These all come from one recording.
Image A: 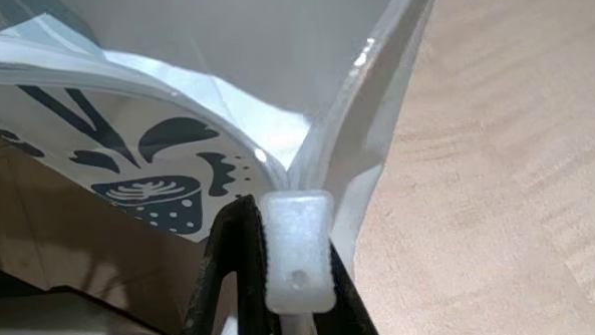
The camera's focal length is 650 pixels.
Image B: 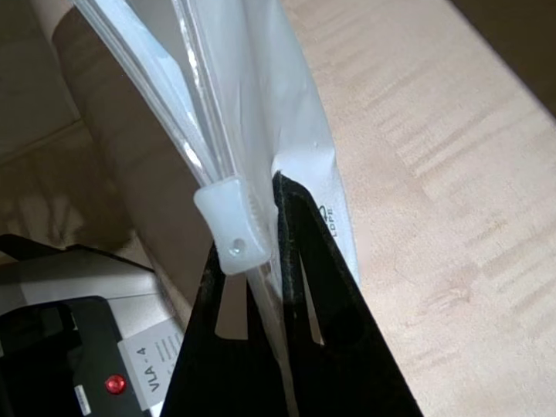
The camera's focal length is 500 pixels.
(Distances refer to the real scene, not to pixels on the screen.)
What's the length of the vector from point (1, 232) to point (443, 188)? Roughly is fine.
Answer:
103 centimetres
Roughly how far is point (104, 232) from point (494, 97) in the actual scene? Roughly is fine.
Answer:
90 centimetres
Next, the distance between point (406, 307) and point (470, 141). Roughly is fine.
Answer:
9 centimetres
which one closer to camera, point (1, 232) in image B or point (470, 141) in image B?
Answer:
point (470, 141) in image B
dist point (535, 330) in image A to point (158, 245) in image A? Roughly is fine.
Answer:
87 centimetres
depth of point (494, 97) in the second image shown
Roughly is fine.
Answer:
27 centimetres
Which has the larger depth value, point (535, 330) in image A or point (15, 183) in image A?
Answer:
point (15, 183) in image A
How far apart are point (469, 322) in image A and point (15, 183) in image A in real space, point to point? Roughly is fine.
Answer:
101 centimetres
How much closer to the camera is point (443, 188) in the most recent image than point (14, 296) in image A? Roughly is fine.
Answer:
50 centimetres
